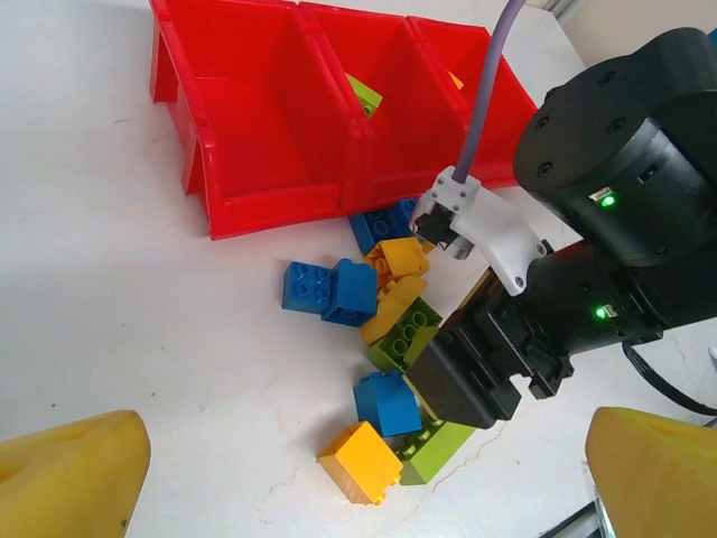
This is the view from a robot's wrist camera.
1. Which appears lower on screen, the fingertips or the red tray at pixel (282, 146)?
The fingertips are lower in the image.
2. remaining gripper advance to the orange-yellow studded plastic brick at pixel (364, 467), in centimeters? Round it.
12 centimeters.
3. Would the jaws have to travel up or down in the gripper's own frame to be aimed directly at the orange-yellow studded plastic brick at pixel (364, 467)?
Down.
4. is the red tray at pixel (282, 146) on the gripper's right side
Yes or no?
no
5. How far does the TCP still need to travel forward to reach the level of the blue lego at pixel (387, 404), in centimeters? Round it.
16 centimeters forward.
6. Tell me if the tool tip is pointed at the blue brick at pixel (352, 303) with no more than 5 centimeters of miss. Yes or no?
no
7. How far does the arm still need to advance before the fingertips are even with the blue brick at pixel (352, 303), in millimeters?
About 207 millimeters.
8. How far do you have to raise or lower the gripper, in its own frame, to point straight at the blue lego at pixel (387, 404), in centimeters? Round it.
Move 14 centimeters down.
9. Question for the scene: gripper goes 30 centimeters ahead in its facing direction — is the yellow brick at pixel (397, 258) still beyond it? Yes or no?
no
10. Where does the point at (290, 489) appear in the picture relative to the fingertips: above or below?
In the picture, the point at (290, 489) is below the fingertips.
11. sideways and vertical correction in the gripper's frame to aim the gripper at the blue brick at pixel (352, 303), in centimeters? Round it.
1 centimeter left; 9 centimeters down.
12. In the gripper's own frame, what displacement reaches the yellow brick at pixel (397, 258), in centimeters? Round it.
3 centimeters right; 7 centimeters down; 25 centimeters forward.
